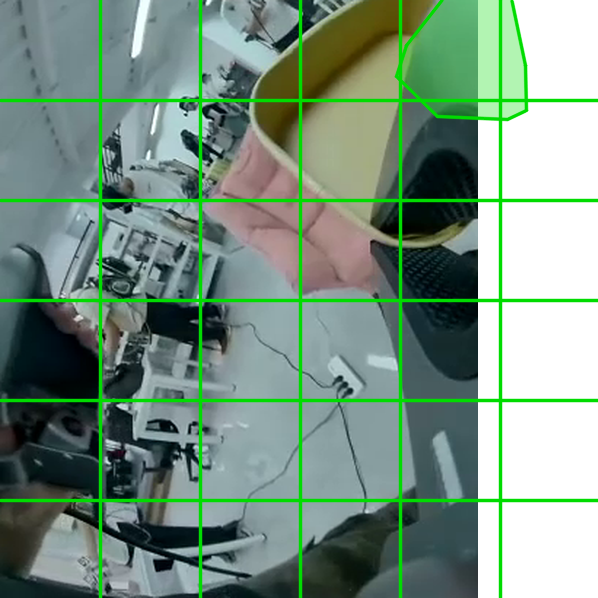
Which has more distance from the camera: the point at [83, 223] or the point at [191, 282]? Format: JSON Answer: {"value": "point at [83, 223]"}
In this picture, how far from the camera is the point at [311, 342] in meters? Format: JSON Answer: {"value_m": 1.40}
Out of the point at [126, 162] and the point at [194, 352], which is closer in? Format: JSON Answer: {"value": "point at [194, 352]"}
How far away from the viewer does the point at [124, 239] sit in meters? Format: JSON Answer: {"value_m": 3.00}
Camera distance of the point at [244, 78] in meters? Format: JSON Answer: {"value_m": 3.27}
